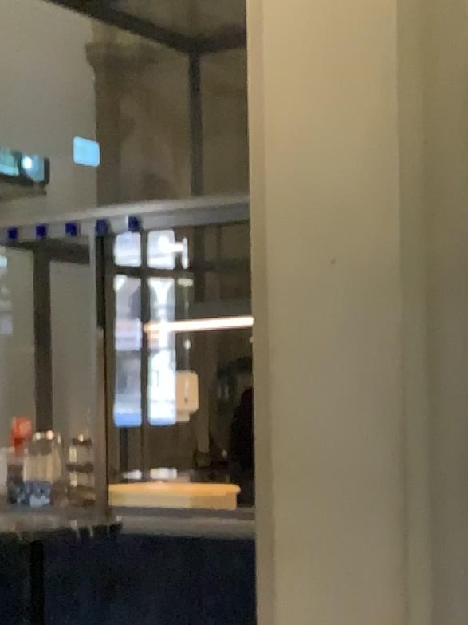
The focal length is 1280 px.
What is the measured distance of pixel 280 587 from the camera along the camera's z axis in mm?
4477

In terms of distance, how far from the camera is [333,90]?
14.5 feet

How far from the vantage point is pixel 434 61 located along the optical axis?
435cm

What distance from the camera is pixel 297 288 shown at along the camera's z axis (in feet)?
14.6

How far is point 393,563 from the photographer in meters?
4.27

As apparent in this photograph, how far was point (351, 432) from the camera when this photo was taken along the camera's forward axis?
4.30 meters

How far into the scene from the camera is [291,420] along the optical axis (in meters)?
4.46

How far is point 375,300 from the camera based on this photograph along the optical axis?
14.1 ft
